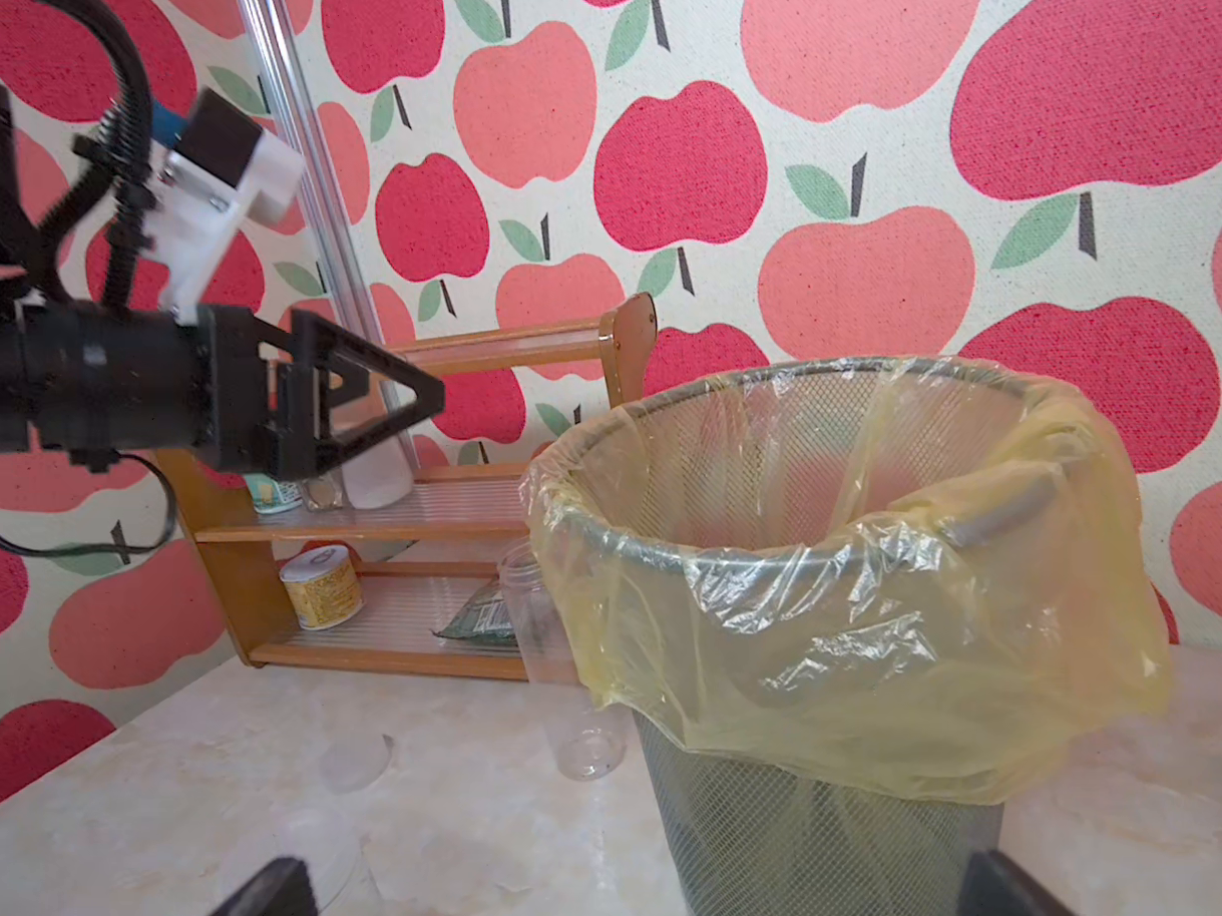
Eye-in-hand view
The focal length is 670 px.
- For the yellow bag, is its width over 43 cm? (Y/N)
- N
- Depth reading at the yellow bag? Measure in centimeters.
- about 21.8 cm
